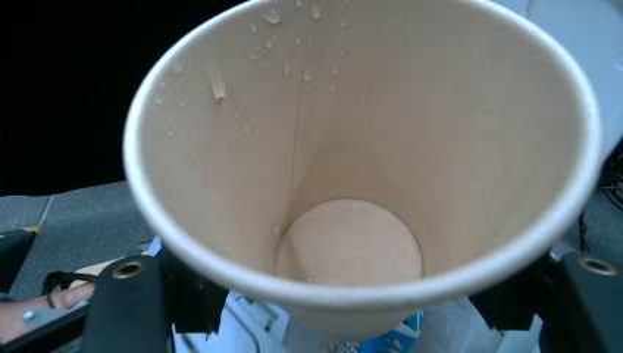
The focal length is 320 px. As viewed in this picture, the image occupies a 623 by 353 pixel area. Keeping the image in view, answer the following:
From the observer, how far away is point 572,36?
128 millimetres

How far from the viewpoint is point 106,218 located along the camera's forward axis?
4.566ft

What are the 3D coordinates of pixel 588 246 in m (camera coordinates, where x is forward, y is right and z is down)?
(1.257, 1.100, 0.278)

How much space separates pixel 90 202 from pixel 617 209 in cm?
236.1

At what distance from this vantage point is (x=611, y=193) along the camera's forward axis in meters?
1.47

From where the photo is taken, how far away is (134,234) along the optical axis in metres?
1.33

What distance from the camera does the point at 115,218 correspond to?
4.567 ft

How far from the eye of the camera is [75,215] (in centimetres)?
140.0

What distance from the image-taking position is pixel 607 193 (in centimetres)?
146.8

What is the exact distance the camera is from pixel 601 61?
4.89 inches

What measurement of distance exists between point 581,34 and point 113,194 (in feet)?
5.66

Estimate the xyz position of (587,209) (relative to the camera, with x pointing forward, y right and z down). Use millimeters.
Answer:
(1396, 1216, 147)

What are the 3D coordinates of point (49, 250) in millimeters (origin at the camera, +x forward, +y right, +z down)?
(1264, -1044, 297)

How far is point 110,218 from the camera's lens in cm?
139.2
